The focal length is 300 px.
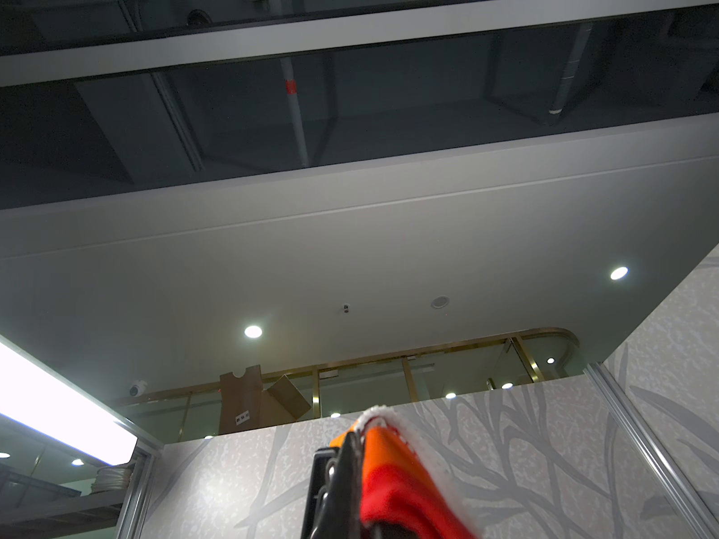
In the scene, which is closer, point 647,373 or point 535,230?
point 647,373

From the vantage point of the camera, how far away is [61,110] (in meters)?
1.84

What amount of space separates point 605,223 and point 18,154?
3804 mm

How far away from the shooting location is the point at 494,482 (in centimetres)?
59.7

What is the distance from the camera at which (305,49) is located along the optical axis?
44.28 inches

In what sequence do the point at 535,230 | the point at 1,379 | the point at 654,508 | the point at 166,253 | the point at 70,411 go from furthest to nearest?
the point at 535,230
the point at 166,253
the point at 654,508
the point at 70,411
the point at 1,379

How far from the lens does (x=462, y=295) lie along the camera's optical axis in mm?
2274

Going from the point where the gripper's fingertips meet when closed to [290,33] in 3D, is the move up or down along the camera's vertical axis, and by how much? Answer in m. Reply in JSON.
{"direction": "up", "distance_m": 0.837}

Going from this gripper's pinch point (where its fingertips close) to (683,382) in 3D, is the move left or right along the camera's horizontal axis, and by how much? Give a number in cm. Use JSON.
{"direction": "right", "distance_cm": 58.5}

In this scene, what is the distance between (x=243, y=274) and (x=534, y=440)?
1.62 metres

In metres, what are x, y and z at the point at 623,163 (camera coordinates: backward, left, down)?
(-1.686, -1.471, -0.551)

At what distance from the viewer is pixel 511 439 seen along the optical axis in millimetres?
646

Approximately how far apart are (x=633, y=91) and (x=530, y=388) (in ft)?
8.29

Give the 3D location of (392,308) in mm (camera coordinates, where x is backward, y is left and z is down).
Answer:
(-2255, -246, 277)

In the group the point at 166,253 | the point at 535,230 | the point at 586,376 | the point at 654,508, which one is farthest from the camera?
the point at 535,230

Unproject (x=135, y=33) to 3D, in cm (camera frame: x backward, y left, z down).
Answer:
(-107.6, 79.0, -78.0)

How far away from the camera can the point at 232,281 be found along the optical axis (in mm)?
1849

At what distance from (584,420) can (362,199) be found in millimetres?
1241

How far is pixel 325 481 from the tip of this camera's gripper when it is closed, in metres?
0.05

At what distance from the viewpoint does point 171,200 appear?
146.2 cm

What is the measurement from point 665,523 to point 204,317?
2.19 m

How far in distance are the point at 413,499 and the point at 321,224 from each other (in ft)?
5.32

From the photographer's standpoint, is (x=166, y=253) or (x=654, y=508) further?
(x=166, y=253)

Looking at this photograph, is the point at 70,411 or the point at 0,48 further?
the point at 0,48

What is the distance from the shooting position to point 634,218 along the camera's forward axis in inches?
77.43

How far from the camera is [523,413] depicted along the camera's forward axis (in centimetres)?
67.9

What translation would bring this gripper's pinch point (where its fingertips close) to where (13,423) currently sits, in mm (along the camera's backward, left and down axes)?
(-316, 468, 144)
